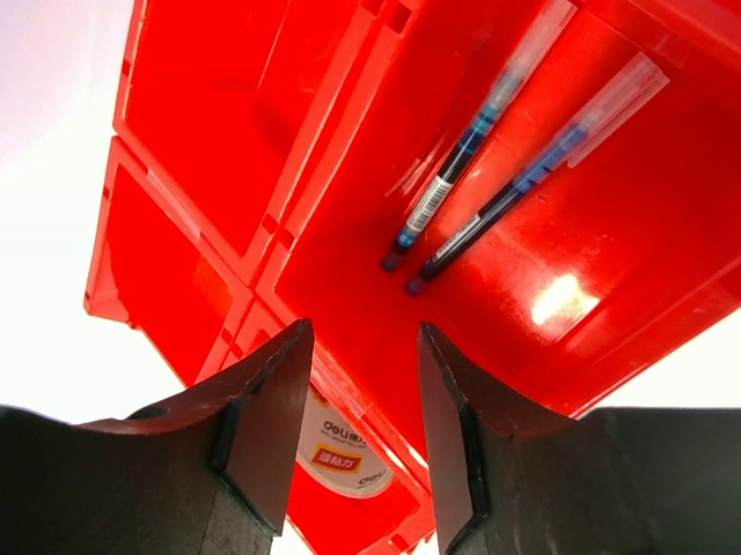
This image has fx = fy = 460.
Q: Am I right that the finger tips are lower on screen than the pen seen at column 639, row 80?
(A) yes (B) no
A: A
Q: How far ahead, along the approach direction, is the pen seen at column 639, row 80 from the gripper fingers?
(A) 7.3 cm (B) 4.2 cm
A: A
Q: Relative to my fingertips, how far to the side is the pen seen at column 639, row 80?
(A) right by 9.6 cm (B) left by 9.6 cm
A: A
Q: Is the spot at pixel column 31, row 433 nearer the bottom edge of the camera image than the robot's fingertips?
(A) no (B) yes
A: B
